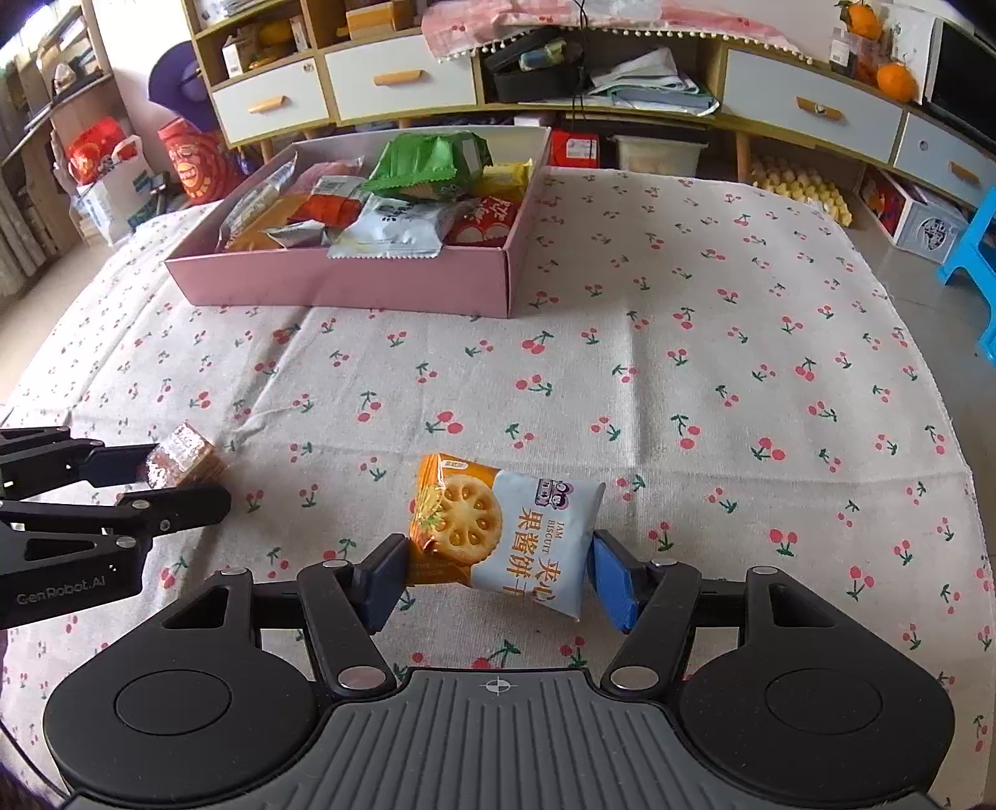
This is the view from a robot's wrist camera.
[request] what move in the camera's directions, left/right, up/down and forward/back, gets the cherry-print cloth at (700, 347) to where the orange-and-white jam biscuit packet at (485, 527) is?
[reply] left: 108 millimetres, then down: 70 millimetres, then back: 93 millimetres
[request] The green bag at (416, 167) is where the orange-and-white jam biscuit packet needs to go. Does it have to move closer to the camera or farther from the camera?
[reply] farther
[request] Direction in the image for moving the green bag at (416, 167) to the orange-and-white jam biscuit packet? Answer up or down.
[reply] down
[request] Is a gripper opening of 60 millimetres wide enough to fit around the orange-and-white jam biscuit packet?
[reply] yes
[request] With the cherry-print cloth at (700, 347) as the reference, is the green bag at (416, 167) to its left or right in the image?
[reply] left
